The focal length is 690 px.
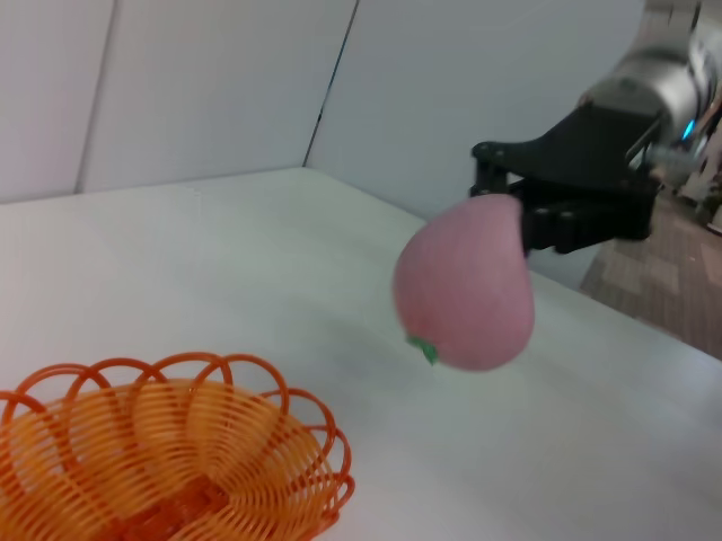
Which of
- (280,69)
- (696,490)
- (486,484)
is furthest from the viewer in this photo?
(280,69)

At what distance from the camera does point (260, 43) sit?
2.239ft

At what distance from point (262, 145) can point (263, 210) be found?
13.1 centimetres

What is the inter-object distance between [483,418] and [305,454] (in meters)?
0.179

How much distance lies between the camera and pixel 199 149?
674 millimetres

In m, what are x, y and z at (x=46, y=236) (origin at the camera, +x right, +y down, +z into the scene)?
(-0.209, -0.026, 0.472)

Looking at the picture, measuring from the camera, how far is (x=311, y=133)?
34.66 inches

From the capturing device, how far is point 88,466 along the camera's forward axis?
11.01 inches

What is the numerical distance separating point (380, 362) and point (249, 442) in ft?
0.569

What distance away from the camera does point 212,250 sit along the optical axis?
546mm

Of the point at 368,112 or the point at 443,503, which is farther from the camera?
the point at 368,112

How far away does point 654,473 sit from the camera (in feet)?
1.531

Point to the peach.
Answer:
[464, 287]

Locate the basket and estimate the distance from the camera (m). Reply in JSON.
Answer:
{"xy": [159, 452], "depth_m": 0.299}

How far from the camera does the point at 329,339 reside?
18.78 inches

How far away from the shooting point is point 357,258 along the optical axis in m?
0.646

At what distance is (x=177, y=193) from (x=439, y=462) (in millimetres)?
373

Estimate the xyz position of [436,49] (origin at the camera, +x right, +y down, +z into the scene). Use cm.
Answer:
(9.6, -26.3, 80.7)
